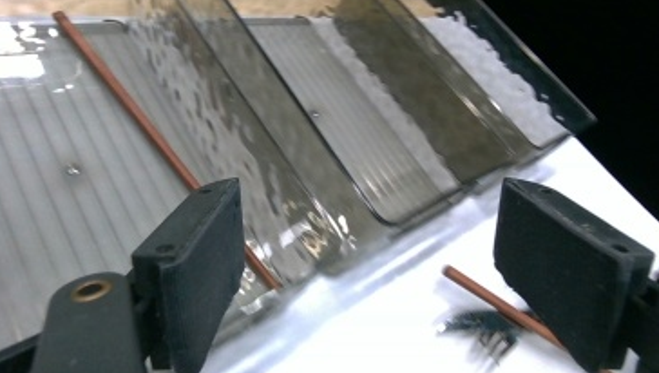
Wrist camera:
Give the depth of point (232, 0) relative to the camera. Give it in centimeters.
35.3 cm
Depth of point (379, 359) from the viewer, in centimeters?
24.1 cm
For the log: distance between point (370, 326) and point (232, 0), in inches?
11.8 in
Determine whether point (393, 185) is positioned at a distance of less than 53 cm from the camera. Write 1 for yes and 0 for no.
1
